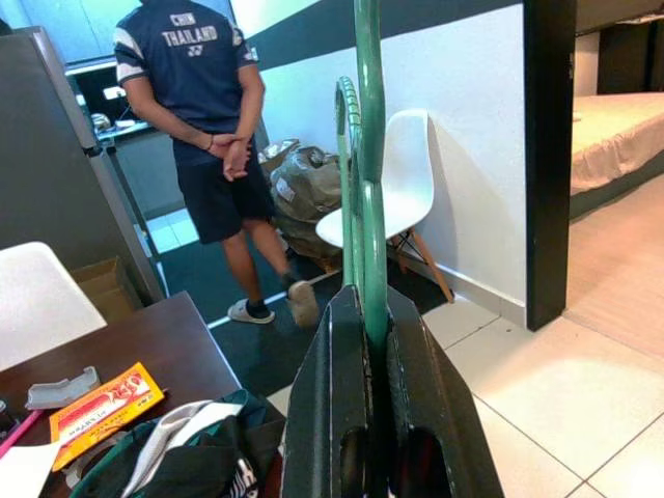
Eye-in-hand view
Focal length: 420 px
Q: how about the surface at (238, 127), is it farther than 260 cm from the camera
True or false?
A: False.
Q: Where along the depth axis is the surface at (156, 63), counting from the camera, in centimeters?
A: 127.8
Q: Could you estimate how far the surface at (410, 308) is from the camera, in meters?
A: 0.086
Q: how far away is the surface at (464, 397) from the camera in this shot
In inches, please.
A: 2.9
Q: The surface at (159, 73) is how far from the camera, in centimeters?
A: 129.4
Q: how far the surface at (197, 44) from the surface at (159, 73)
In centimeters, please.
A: 14.8
